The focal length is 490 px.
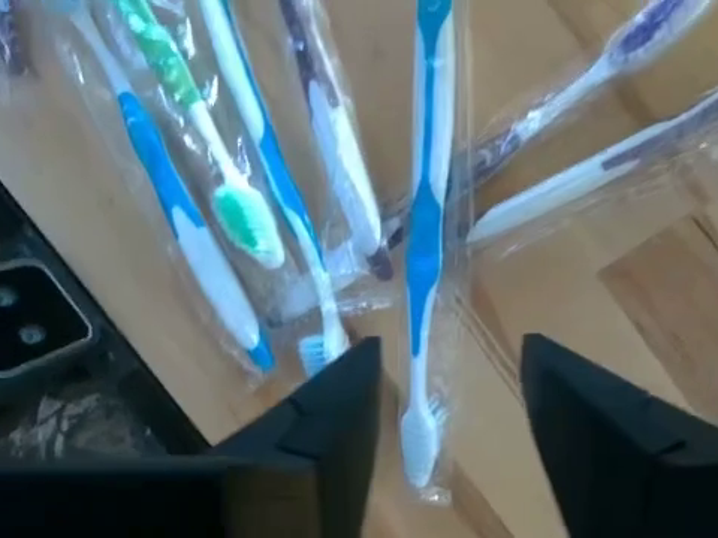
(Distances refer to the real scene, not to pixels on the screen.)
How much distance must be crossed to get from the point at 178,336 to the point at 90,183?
0.074m

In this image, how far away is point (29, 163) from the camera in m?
0.221

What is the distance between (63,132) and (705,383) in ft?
0.873

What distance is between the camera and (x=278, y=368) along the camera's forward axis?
0.673ft

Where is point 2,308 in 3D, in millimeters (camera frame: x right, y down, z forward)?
(-134, 15, 198)

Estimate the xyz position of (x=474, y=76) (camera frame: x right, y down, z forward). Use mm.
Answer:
(39, -64, 158)

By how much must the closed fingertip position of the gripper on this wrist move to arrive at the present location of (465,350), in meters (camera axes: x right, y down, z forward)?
(0.018, 0.012, 0.072)

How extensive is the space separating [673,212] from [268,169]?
13.8cm

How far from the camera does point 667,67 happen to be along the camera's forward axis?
0.459ft

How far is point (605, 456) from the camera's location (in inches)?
2.62

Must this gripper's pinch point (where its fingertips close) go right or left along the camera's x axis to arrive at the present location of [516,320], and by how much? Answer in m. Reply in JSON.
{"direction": "right", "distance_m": 0.035}

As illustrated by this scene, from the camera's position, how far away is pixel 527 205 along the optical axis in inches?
6.18

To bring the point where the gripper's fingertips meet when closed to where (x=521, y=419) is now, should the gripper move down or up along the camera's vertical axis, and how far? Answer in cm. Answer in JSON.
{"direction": "down", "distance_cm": 3.9}

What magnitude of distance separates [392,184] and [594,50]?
0.079 metres

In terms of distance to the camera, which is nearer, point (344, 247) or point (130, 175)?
point (344, 247)

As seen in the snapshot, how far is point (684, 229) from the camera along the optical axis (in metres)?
0.148

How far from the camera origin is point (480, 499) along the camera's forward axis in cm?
19.0

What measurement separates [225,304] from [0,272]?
0.301 feet

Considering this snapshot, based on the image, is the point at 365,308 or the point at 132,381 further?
the point at 132,381

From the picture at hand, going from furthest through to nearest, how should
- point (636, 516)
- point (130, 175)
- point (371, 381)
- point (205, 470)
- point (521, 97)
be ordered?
point (130, 175) → point (521, 97) → point (371, 381) → point (636, 516) → point (205, 470)

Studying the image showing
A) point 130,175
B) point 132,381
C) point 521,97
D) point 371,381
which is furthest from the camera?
point 132,381

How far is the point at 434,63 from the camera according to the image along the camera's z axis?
15.1cm

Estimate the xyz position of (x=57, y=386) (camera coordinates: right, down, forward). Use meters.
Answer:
(-0.120, 0.047, 0.207)

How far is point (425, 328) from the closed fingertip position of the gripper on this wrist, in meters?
0.056

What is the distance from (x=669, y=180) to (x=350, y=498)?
0.458 ft

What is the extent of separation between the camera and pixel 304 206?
17.7cm

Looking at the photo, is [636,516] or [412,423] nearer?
[636,516]
